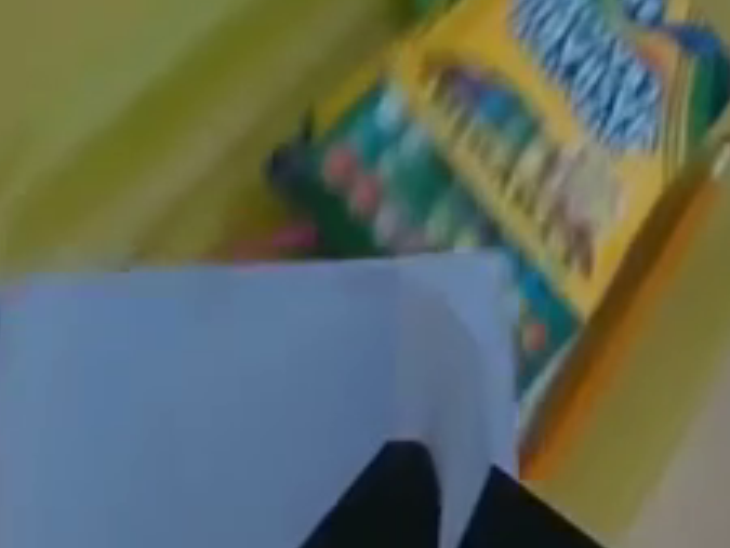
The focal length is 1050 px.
Compared with the point at (533,4), is the point at (111,488) farther from the camera?
Nope

Depth to the point at (238,43), please. (in millimeters) Leave out the unit.
259

Which is nearer in depth, the point at (692,186) or the point at (420,228)?
point at (420,228)

Let me know the depth of the point at (222,257). (in millimeters) Leave out the unit.
242

Give me the depth of the point at (225,196). (in millimeters) Leave out the unit.
247

